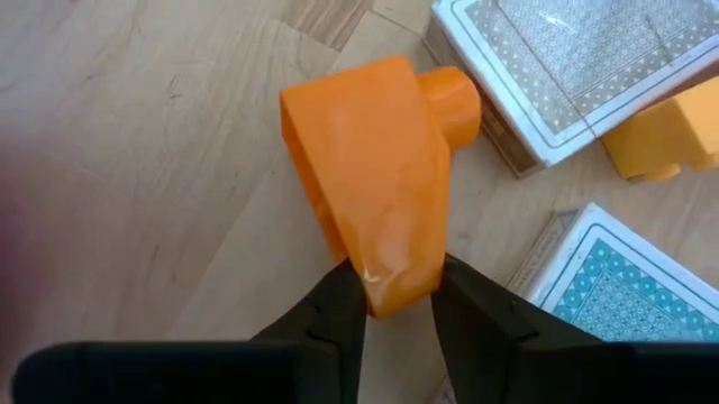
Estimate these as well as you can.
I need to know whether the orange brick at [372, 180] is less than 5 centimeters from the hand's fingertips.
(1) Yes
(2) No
1
